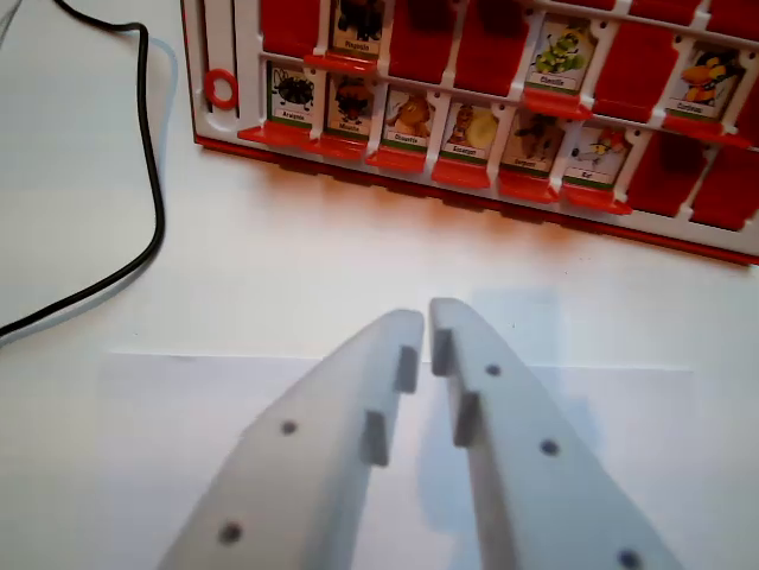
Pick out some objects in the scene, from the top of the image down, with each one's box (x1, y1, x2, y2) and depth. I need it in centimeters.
character card: [331, 0, 384, 59], 19.5 cm
red board game: [183, 0, 759, 264], 18.5 cm
character card: [525, 15, 595, 94], 18.2 cm
character card: [666, 43, 744, 121], 17.7 cm
character card: [267, 62, 314, 128], 21.7 cm
character card: [325, 74, 374, 140], 21.2 cm
character card: [382, 88, 435, 152], 21.0 cm
character card: [440, 102, 498, 164], 20.8 cm
character card: [502, 108, 565, 177], 20.5 cm
character card: [565, 126, 631, 190], 20.0 cm
white paper sheet: [88, 354, 708, 570], 19.9 cm

